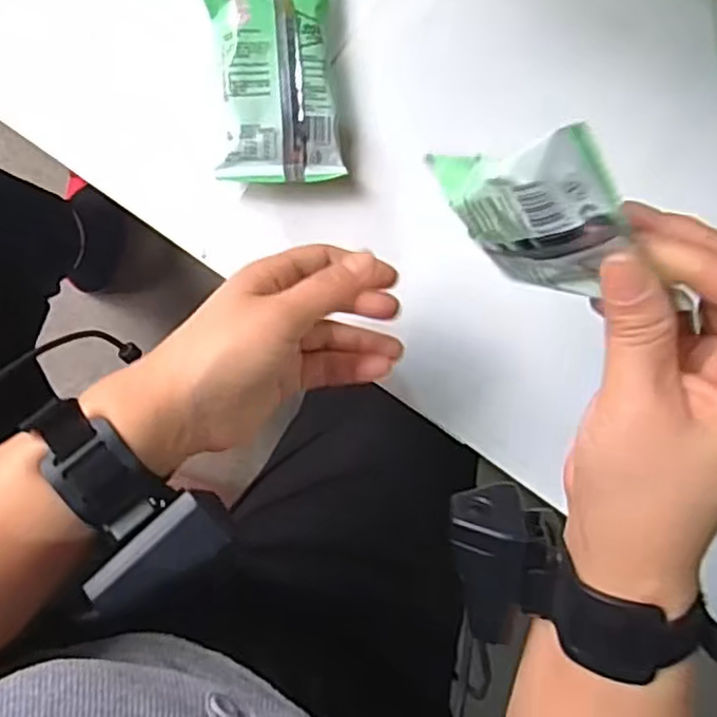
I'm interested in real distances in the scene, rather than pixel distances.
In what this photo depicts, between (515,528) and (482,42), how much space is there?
1.090 feet

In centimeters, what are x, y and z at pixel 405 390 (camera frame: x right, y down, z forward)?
(2.5, 2.0, 46.2)

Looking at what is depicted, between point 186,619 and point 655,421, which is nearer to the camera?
point 655,421

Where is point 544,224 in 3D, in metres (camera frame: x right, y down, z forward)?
(0.065, -0.049, 0.275)

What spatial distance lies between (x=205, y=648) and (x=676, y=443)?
0.247 metres

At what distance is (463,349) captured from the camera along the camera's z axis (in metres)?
0.483

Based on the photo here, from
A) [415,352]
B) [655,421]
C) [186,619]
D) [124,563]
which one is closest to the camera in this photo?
[655,421]

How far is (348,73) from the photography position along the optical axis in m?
0.467

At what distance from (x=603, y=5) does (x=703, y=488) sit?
1.240 feet

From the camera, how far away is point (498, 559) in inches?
12.30

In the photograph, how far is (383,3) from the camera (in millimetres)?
474

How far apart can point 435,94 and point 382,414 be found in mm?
223

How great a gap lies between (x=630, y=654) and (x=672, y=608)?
2.3 cm

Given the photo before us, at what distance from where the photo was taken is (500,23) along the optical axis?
49.2 centimetres

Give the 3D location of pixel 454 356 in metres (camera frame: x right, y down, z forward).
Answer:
(0.058, -0.001, 0.483)

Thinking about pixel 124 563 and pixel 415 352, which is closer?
pixel 124 563

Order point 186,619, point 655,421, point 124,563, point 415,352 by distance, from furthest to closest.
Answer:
point 415,352 > point 186,619 > point 124,563 > point 655,421

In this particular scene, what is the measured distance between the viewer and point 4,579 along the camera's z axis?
0.283 m

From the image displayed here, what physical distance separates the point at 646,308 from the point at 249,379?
0.155m

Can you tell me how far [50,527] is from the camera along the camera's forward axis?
0.953ft

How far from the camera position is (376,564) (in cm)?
50.8

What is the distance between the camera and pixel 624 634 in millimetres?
285
